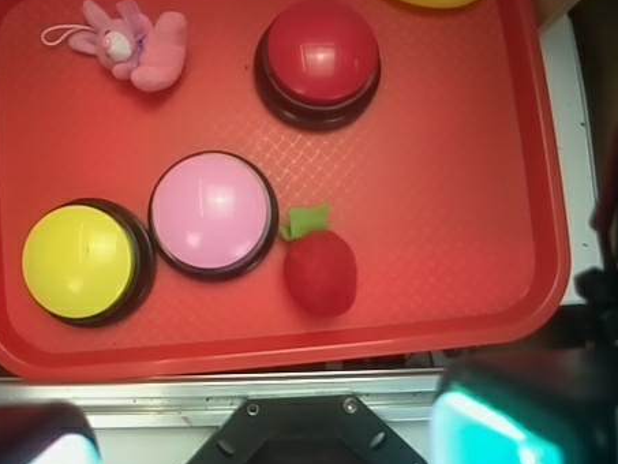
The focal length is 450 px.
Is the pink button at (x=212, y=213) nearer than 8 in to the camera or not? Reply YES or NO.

NO

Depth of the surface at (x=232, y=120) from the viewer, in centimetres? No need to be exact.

Somewhere near 31 cm.

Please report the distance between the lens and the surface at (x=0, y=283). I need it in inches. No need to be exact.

It's roughly 11 in from the lens.

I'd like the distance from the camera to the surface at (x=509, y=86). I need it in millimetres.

Depth: 345 mm.

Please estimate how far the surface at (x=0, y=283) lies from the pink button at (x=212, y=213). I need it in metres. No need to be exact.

About 0.15 m.

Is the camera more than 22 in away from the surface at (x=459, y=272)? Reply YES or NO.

NO

